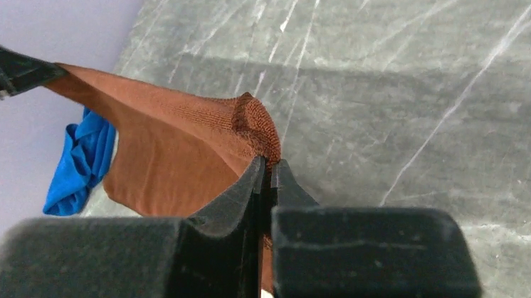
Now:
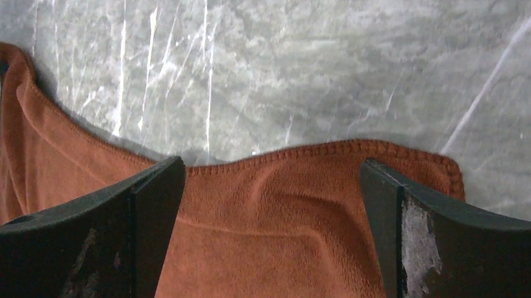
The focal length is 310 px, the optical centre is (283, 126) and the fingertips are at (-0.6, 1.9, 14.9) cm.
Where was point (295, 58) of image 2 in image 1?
[341, 110]
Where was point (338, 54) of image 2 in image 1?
[364, 111]
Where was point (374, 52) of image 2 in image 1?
[382, 112]
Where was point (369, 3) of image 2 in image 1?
[384, 89]
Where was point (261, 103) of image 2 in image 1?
[318, 131]
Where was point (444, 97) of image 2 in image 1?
[411, 139]
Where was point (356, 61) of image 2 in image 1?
[373, 116]
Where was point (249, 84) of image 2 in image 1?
[313, 120]
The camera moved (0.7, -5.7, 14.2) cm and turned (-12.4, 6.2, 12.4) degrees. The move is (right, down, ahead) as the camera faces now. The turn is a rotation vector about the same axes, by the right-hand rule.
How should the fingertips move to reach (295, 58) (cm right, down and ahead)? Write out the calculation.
In image 1: (341, 110)
Lens distortion: small
With the camera's turn undone = (341, 110) rotated by (12.4, -6.2, -12.4) degrees = (296, 33)
Parallax in y = 33 - 58 = -25 px
Pixels from centre = 33 - 126 = -93 px
Depth = (focal length * move down - pixels from centre * move ahead) / parallax = (310 * (-5.7) - (-93) * 14.2) / (-25) = (-1767 - (-1320.6)) / (-25) = -446.4 / (-25) = 17.9 cm
Right of the camera = (x - centre x) * depth / focal length = (295 - 283) * 17.9 / 310 = 0.7 cm
Down from the camera = (y - centre y) * depth / focal length = (58 - 126) * 17.9 / 310 = -3.9 cm
Offset = (right, down, depth) - fingertips = (0.7, -3.9, 17.9) - (-0.6, 1.9, 14.9) = (1.3, -5.8, 3.0) cm
Between the fingers? no
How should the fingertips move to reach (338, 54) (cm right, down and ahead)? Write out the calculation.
In image 1: (364, 111)
Lens distortion: small
With the camera's turn undone = (364, 111) rotated by (12.4, -6.2, -12.4) degrees = (319, 29)
Parallax in y = 29 - 54 = -25 px
Pixels from centre = 29 - 126 = -97 px
Depth = (focal length * move down - pixels from centre * move ahead) / parallax = (310 * (-5.7) - (-97) * 14.2) / (-25) = (-1767 - (-1377.4)) / (-25) = -389.6 / (-25) = 15.6 cm
Right of the camera = (x - centre x) * depth / focal length = (338 - 283) * 15.6 / 310 = 2.8 cm
Down from the camera = (y - centre y) * depth / focal length = (54 - 126) * 15.6 / 310 = -3.6 cm
Offset = (right, down, depth) - fingertips = (2.8, -3.6, 15.6) - (-0.6, 1.9, 14.9) = (3.4, -5.5, 0.7) cm
Between the fingers? no
